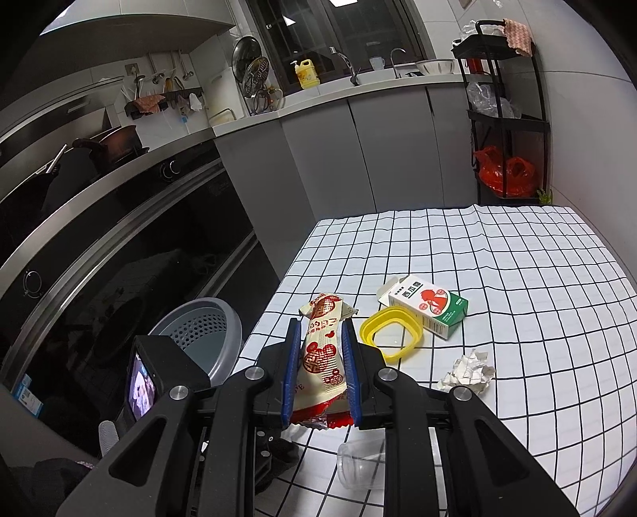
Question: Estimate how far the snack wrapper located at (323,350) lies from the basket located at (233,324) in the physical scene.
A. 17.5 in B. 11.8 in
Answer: B

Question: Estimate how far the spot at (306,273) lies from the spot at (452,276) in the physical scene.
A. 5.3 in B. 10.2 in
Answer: B

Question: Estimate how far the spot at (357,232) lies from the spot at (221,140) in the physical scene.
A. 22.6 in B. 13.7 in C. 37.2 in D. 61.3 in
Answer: A

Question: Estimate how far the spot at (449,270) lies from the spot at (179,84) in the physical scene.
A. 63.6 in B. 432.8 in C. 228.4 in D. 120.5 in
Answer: A

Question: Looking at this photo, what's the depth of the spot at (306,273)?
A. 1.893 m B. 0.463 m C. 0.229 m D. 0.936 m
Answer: B

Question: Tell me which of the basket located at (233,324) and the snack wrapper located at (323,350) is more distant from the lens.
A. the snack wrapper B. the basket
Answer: B

